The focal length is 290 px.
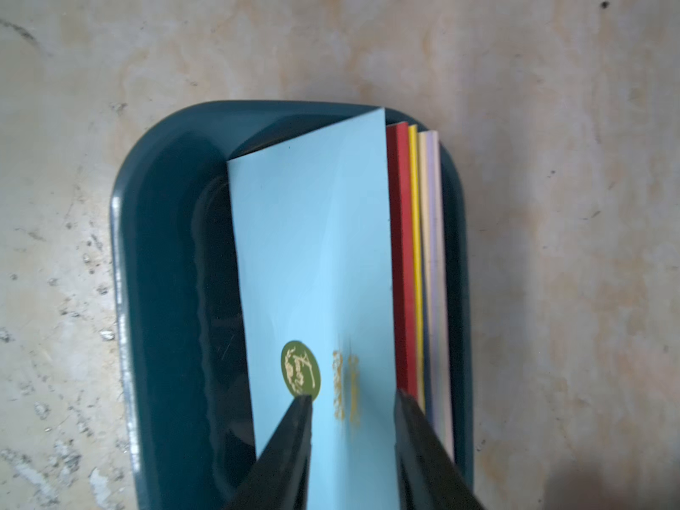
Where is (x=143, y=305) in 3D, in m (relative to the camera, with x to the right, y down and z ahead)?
(-0.083, 0.020, 0.122)

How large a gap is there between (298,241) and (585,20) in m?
0.32

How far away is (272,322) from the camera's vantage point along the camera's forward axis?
0.463 feet

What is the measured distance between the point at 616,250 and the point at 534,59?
18.3 centimetres

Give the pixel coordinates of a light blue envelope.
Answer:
(312,264)

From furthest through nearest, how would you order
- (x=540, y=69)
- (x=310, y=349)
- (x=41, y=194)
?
1. (x=540, y=69)
2. (x=41, y=194)
3. (x=310, y=349)

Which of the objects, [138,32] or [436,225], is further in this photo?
[138,32]

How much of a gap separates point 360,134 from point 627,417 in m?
0.39

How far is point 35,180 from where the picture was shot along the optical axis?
161 millimetres

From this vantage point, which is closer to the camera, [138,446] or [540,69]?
[138,446]

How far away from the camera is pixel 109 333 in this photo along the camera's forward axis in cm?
17.5

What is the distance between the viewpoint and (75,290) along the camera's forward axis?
16.9 centimetres

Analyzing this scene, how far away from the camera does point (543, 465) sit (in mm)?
264

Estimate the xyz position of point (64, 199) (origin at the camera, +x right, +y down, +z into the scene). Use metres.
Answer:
(-0.158, -0.030, 0.165)

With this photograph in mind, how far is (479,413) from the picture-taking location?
24.3cm

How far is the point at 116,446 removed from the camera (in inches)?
7.12

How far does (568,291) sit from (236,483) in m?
0.30

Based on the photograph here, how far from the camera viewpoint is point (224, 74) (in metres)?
0.18
